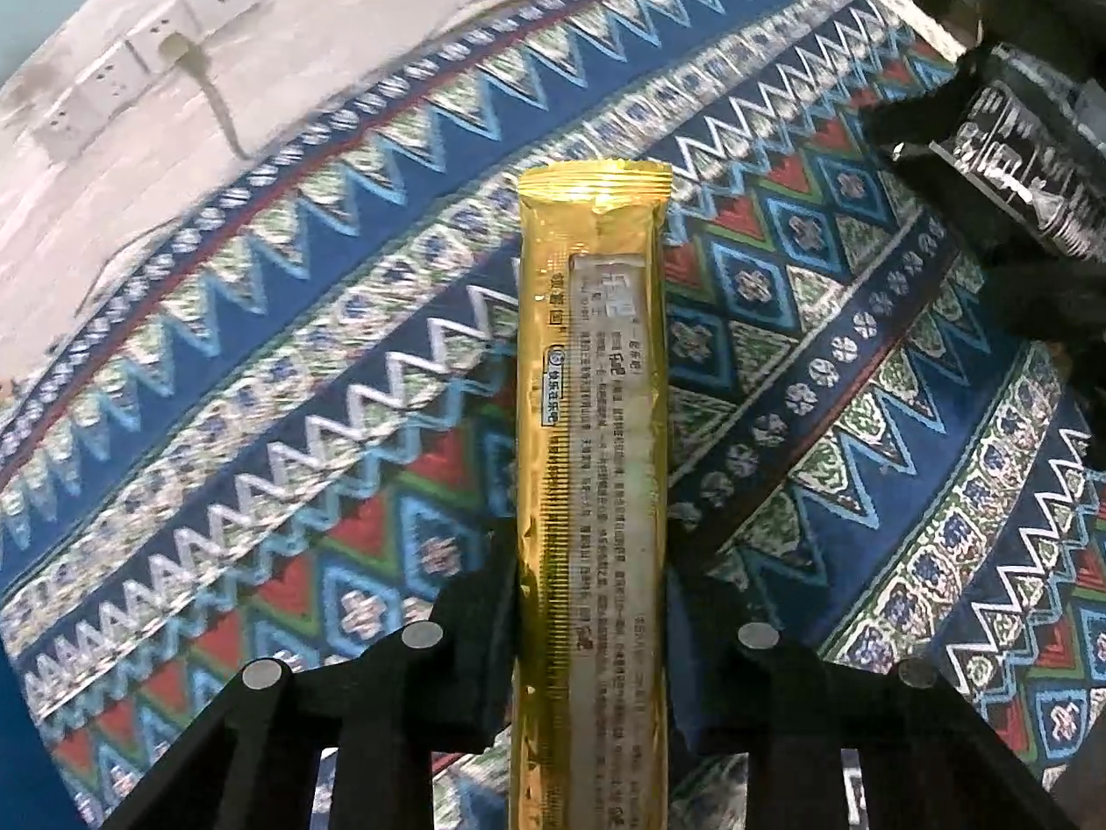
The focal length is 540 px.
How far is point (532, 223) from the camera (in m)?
0.123
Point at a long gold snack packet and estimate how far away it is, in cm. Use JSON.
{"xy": [593, 468], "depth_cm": 10.5}
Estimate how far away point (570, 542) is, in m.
0.100
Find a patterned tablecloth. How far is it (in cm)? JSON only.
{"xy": [281, 364], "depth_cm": 17.6}
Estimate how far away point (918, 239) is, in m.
0.194
